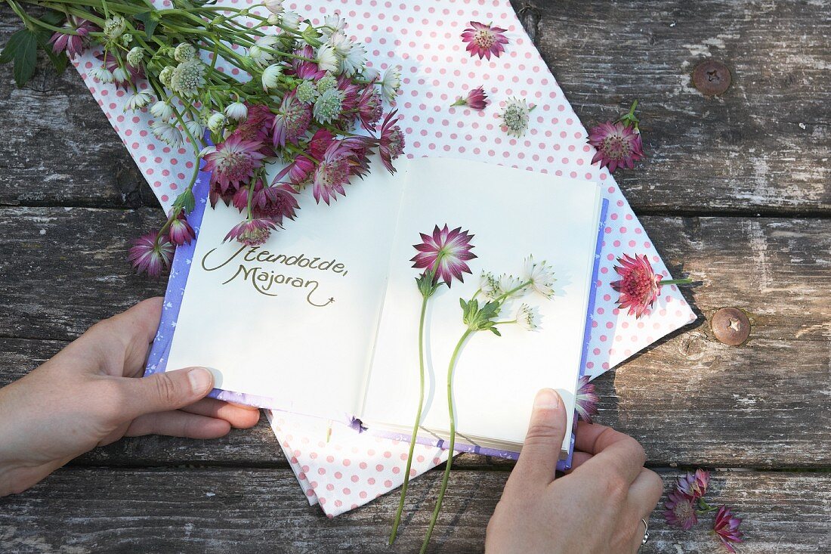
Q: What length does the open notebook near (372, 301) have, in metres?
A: 0.253 m
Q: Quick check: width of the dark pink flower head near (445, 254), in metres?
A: 0.036 m
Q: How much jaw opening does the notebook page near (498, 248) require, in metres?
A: 0.114 m
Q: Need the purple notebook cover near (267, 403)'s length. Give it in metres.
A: 0.243 m
